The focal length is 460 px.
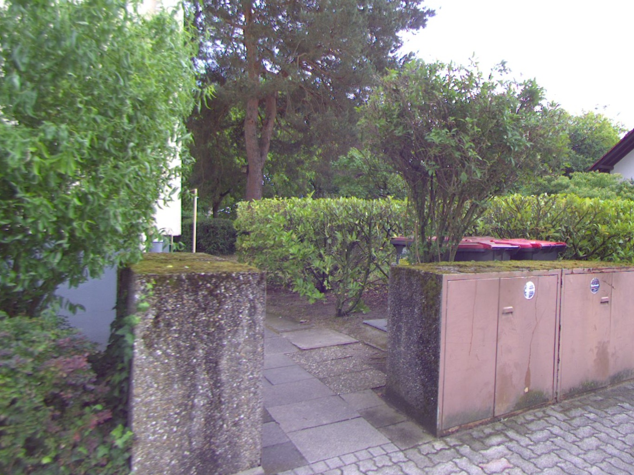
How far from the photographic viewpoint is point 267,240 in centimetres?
730

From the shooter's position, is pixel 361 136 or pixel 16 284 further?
pixel 361 136

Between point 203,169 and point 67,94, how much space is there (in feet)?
52.3

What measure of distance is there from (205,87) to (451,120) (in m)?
1.98

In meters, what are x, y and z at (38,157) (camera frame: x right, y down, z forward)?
(-1.28, -0.36, 2.28)

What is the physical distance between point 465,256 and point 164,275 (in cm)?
292

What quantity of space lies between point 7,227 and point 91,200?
355 millimetres

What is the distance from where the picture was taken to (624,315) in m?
4.01

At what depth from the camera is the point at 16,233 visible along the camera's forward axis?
2359mm

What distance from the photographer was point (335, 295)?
21.1 feet

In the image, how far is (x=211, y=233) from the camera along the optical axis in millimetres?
16058

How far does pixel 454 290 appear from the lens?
3.09 meters

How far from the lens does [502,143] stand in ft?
11.1

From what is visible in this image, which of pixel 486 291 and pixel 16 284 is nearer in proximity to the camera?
pixel 16 284

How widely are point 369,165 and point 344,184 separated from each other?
6098 millimetres

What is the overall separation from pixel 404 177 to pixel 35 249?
2736 mm

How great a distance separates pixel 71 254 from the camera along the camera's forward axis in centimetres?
254

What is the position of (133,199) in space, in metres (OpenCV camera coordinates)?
(-1.05, -0.21, 2.78)

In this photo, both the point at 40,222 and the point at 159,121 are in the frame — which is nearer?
the point at 40,222

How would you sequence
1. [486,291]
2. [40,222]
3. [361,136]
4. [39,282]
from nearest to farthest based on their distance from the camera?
[40,222], [39,282], [486,291], [361,136]

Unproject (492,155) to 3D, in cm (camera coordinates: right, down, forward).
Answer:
(136, -61, 343)

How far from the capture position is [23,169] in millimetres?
2246

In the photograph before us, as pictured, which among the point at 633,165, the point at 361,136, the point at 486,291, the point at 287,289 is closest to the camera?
the point at 486,291
